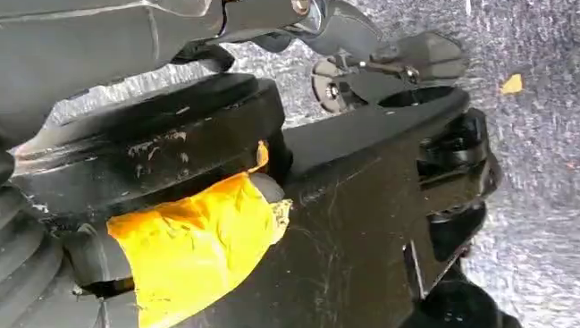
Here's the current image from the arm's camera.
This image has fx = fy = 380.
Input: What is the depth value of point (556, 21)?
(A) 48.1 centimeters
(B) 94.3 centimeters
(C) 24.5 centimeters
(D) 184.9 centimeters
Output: A
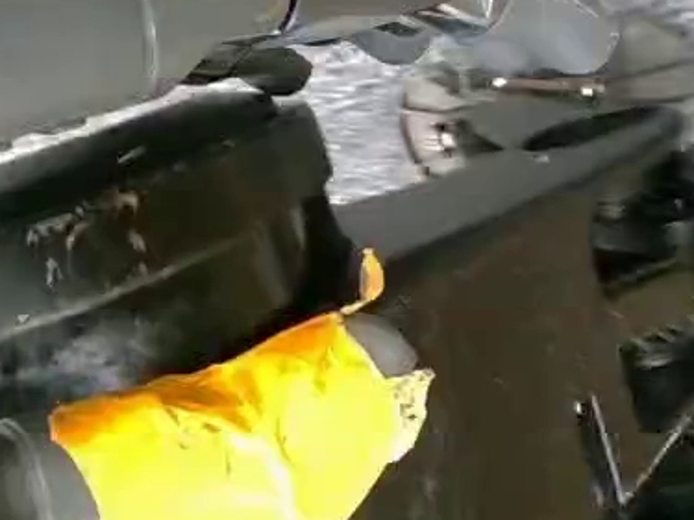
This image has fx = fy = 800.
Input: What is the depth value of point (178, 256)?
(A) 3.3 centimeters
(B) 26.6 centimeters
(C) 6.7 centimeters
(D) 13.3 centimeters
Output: D
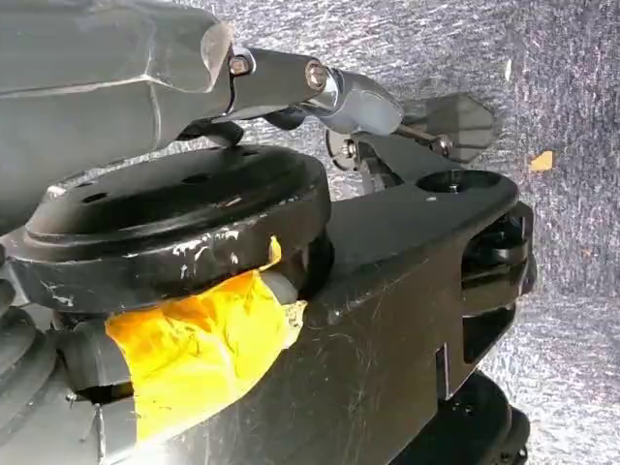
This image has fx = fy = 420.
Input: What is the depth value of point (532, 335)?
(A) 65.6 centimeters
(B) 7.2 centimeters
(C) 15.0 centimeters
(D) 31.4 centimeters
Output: A
